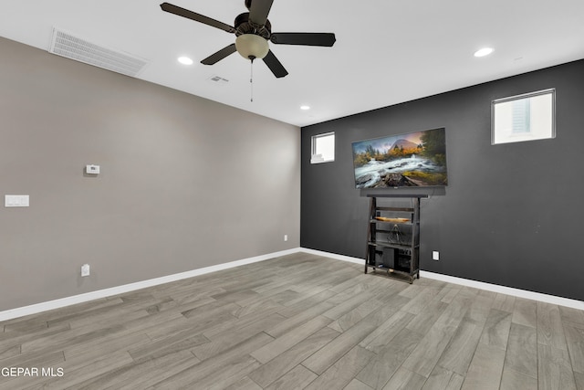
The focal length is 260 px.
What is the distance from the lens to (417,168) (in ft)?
13.4

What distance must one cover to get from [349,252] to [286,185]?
6.14 ft

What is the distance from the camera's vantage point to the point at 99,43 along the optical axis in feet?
8.73

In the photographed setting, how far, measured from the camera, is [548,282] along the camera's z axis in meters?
3.06

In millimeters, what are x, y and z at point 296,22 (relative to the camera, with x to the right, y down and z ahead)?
(38, -1577, 2348)

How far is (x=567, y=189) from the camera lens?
2982 millimetres

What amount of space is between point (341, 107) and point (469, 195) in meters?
2.44

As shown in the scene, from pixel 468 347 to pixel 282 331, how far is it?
5.25 feet

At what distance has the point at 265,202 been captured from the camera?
16.6 feet

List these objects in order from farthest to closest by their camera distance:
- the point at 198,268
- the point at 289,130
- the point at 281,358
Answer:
the point at 289,130
the point at 198,268
the point at 281,358

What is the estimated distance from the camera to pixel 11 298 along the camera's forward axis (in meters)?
2.62

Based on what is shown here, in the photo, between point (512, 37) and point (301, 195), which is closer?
point (512, 37)

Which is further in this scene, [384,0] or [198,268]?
[198,268]

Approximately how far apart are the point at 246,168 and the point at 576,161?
4.47 meters

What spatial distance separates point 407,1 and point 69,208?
3995 millimetres

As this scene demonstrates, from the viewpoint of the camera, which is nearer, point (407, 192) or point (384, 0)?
point (384, 0)

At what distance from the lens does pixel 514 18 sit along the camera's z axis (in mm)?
2244

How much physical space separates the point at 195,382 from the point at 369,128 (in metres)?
4.42

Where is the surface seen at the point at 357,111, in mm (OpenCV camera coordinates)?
(1224, -1558, 4816)

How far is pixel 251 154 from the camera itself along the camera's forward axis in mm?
4820

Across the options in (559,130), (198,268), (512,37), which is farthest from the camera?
(198,268)

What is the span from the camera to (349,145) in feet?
16.5

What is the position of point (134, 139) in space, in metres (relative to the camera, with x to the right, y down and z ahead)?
(-2.11, -0.75, 3.45)
